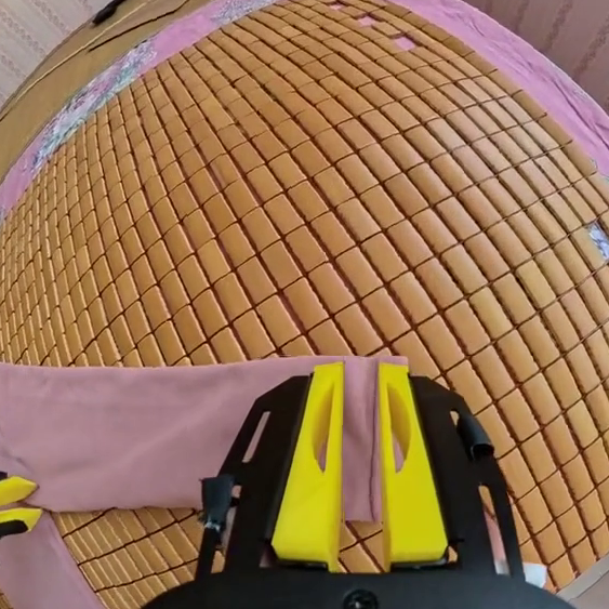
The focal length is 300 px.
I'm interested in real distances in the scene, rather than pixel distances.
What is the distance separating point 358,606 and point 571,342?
252 mm

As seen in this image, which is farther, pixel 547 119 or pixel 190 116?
pixel 190 116

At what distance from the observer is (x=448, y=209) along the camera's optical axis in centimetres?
23.0

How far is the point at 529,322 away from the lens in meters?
0.193

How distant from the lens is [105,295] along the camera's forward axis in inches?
11.55

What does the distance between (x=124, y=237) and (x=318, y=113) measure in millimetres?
232

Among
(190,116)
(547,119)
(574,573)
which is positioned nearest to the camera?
(574,573)

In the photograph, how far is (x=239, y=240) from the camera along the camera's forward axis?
265mm

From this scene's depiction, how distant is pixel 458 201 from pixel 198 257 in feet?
0.747

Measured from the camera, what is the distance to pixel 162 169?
0.314 metres

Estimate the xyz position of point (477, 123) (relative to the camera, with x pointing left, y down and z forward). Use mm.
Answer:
(-156, -187, 245)

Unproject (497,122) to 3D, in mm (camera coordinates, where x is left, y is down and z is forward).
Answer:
(-178, -194, 241)

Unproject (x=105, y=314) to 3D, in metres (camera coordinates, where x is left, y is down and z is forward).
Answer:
(0.207, 0.001, 0.288)

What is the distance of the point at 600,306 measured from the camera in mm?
180

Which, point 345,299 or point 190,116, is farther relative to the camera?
point 190,116

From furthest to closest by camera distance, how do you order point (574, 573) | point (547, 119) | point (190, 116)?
point (190, 116)
point (547, 119)
point (574, 573)

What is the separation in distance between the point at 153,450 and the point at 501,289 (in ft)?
1.047

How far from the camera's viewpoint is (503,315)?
200 mm

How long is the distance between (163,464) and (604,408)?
0.382 m

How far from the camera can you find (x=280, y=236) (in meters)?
0.257

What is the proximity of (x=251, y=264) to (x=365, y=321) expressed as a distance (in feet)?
0.345

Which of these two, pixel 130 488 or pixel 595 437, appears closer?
pixel 595 437

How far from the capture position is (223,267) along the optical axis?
262 millimetres
